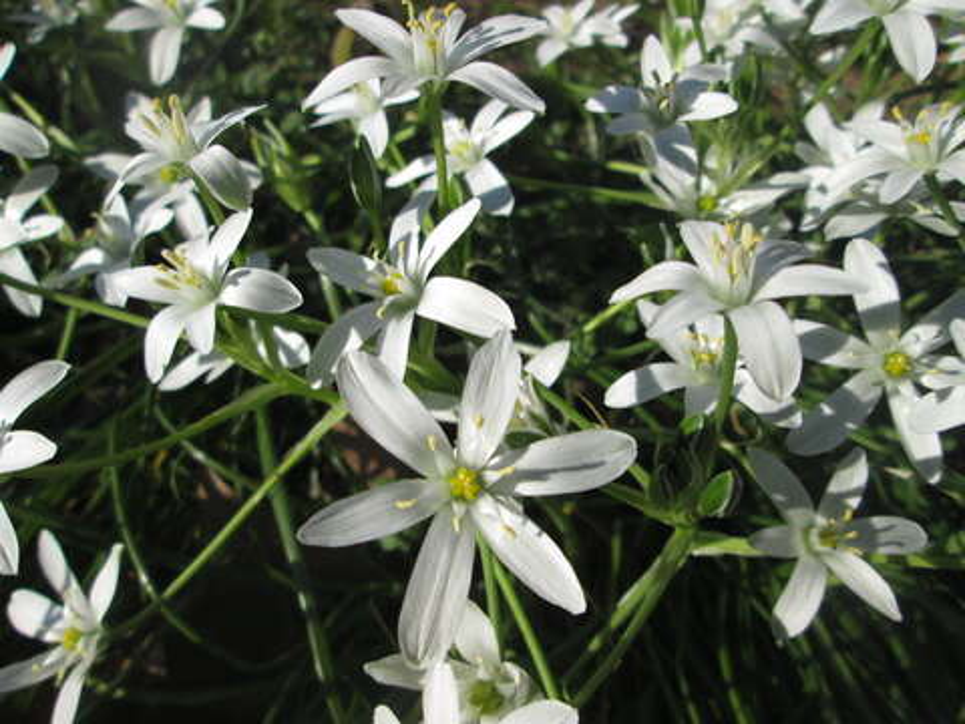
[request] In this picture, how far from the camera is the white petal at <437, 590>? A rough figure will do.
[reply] 6 inches
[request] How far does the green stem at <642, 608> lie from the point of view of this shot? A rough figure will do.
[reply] 7 inches
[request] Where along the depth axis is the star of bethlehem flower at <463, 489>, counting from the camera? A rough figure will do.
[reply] 6 inches
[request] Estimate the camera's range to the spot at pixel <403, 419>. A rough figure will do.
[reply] 6 inches
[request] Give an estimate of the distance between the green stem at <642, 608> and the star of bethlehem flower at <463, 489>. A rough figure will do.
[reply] 1 inch
